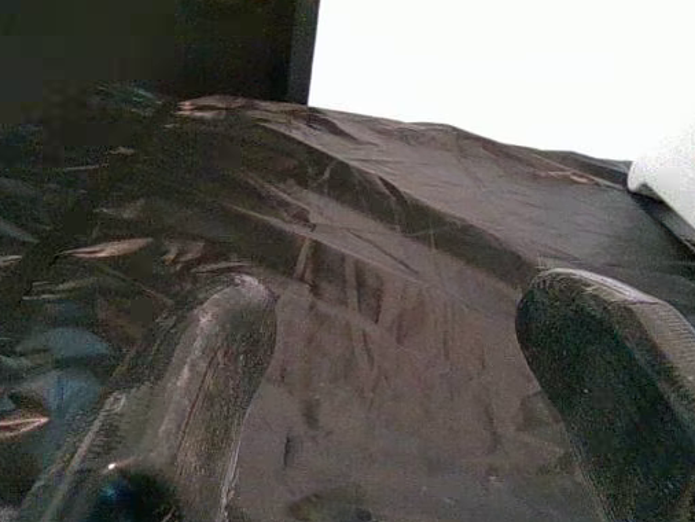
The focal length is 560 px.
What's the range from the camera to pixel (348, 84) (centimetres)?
roughly 74.9cm
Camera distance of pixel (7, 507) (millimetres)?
roughly 168mm
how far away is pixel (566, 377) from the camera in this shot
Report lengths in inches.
roughly 3.4in
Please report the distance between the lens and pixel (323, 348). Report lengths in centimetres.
roughly 27.5cm
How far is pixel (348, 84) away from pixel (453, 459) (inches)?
roughly 24.2in
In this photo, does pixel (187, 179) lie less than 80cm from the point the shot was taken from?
yes
